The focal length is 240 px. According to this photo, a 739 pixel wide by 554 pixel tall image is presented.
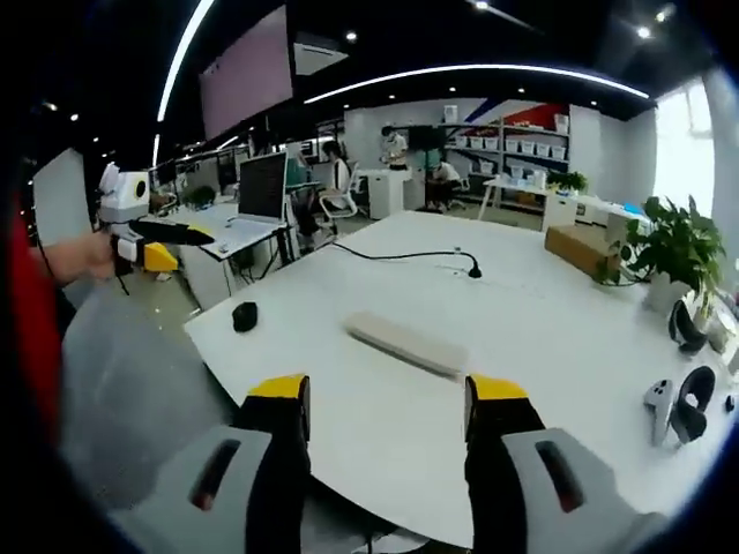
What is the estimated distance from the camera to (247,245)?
637mm

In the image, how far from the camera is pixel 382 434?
270mm

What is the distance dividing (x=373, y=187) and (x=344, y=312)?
3599mm

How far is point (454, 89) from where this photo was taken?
4.810 meters

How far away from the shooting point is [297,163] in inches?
73.23

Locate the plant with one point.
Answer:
[673,248]

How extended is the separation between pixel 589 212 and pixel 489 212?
7.277ft

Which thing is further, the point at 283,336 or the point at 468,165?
the point at 468,165

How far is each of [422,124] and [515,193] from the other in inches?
121.84

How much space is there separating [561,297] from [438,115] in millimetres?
6475

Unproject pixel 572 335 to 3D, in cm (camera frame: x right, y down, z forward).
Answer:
(40.2, 14.3, 39.1)

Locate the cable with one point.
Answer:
(404, 256)

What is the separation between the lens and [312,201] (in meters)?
2.520

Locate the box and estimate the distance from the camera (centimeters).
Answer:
(577, 251), 63.8 centimeters

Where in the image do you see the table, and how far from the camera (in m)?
[381,450], 0.248 m

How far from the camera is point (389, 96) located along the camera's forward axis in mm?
5519

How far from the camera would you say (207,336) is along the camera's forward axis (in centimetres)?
43.8

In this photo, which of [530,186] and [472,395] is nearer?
[472,395]

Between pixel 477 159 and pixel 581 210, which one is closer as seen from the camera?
pixel 581 210

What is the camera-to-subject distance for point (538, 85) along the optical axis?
3.374 metres

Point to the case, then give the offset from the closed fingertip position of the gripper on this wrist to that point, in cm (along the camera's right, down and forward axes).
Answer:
(407, 343), offset (3.1, 7.9, 29.4)

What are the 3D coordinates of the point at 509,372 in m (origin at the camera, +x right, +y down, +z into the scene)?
(0.212, 0.174, 0.344)
